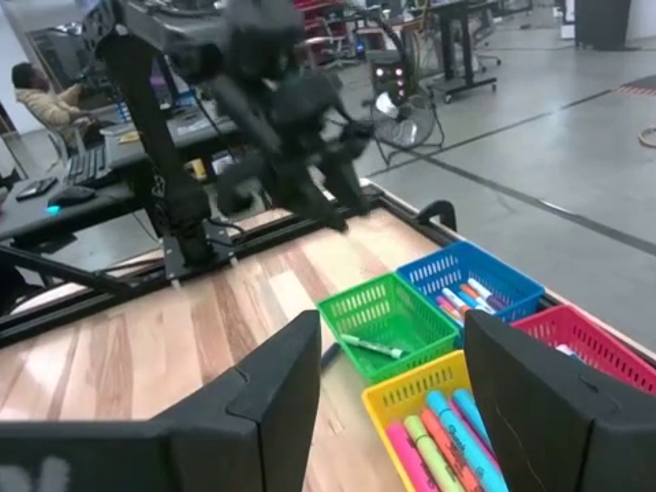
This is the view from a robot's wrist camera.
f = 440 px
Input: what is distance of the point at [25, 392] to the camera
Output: 2.0 feet.
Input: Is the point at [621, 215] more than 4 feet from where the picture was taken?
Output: Yes.
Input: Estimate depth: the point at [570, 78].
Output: 14.3 feet.
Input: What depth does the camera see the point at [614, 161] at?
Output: 8.8 feet.
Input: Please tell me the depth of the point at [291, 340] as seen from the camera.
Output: 0.3 feet.
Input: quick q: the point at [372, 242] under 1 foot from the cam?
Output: No.
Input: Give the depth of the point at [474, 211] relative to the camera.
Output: 8.3 feet.
